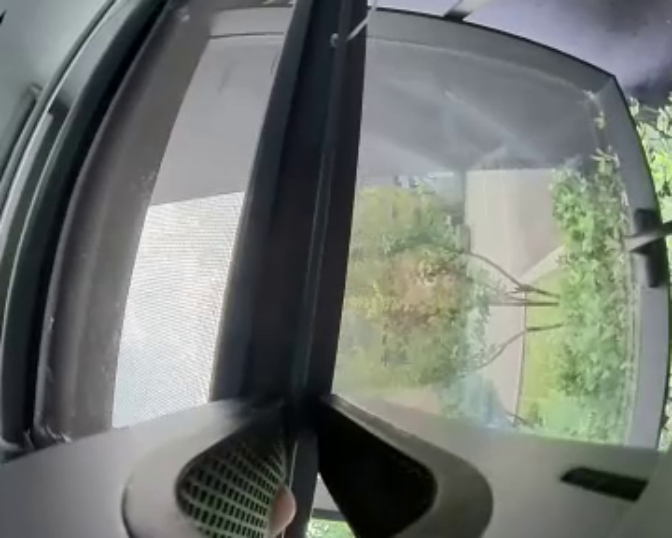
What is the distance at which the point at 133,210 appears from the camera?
0.294 m

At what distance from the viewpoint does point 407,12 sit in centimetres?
33.5

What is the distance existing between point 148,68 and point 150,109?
0.220ft

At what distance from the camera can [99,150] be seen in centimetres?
25.4

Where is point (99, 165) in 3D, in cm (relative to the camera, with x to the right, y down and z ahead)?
(-27.8, -12.2, 25.6)

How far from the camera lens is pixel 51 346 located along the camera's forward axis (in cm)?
21.5

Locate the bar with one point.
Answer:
(305, 206)

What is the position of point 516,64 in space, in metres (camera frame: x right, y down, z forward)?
(0.312, -0.339, 0.372)

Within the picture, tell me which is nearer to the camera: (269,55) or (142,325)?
(142,325)

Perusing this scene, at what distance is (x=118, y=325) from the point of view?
0.281 metres

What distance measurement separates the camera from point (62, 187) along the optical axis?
0.751 ft

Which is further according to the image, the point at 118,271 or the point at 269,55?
the point at 269,55

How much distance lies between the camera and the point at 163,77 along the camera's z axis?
1.020 ft

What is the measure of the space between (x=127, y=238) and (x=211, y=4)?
396 millimetres

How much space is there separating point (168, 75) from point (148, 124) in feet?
0.300

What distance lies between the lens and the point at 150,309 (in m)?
0.292

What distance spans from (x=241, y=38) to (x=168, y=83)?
0.534 feet
